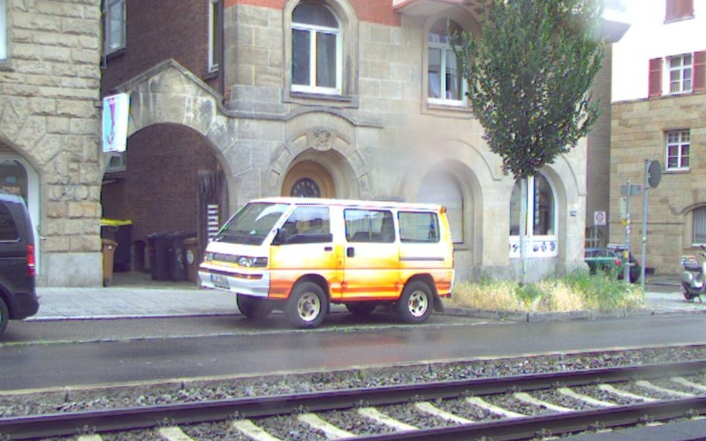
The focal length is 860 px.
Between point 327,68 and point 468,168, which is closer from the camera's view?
point 327,68

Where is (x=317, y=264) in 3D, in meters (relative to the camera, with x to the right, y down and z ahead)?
(-0.58, 0.66, 13.36)

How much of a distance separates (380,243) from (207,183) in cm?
513

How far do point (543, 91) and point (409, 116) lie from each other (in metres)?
4.29

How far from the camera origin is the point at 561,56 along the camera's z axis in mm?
16471

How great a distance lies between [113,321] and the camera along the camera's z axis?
12197 millimetres

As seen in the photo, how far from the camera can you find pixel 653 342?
38.6ft

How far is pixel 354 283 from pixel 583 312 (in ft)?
17.8

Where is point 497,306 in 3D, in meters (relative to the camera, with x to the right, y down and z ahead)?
(2.56, 1.50, 16.00)

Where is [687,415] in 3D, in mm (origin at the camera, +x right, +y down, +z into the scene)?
(2698, 1540, 7379)

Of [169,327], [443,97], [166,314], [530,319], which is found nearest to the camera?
[169,327]

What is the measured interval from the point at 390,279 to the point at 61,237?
6.14 meters

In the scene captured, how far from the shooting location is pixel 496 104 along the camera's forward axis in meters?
17.3

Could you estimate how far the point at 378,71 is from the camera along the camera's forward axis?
787 inches

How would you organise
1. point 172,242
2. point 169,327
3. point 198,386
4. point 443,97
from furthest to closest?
point 443,97 → point 172,242 → point 169,327 → point 198,386

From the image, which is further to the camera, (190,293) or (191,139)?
(191,139)

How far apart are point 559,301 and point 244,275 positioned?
6.96m

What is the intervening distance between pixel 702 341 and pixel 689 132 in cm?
2954

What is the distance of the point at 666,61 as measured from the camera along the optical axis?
41063 mm

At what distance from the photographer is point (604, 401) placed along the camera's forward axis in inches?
299

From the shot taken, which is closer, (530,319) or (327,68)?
(530,319)

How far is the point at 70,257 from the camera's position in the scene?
15.6m

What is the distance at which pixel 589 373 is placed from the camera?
980 cm
